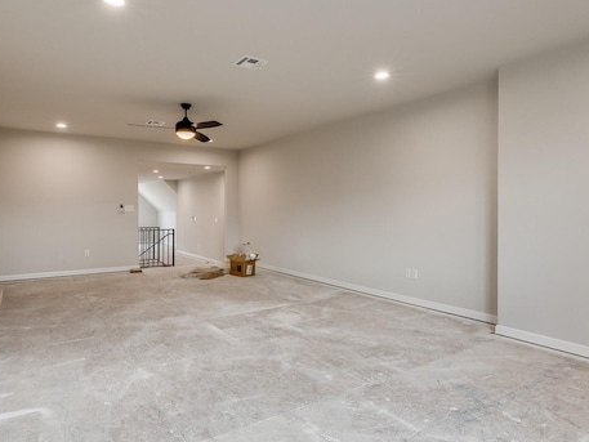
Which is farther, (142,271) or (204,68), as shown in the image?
(142,271)

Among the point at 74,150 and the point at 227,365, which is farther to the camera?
the point at 74,150

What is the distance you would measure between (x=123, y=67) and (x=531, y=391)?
4.46 metres

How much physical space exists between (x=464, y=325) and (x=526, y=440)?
2.16 meters

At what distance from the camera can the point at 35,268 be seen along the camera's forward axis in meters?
6.82

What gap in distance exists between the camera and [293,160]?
7.26 meters

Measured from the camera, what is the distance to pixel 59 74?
4026 mm

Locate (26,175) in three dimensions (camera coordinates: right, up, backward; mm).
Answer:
(-4661, 787, -6735)

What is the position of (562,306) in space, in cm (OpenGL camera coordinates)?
(236, -75, -349)

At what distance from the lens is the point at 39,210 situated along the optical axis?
6.86 metres

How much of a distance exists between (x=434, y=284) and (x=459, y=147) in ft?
5.49

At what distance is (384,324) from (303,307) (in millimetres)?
1133

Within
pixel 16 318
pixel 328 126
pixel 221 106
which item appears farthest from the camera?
pixel 328 126

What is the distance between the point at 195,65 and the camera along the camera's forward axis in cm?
383

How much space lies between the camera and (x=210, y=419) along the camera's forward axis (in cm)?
232

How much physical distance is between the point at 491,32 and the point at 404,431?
120 inches

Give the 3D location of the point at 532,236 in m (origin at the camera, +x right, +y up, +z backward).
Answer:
(2.21, -0.14, -3.65)

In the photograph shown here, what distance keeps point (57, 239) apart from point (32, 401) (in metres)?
5.28

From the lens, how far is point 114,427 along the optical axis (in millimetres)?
2229

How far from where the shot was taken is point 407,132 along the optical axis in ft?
17.0

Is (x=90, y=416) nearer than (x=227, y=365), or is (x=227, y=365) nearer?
(x=90, y=416)

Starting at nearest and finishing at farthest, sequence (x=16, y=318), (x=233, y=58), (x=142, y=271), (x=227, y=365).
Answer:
1. (x=227, y=365)
2. (x=233, y=58)
3. (x=16, y=318)
4. (x=142, y=271)

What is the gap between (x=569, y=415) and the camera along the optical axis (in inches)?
94.9
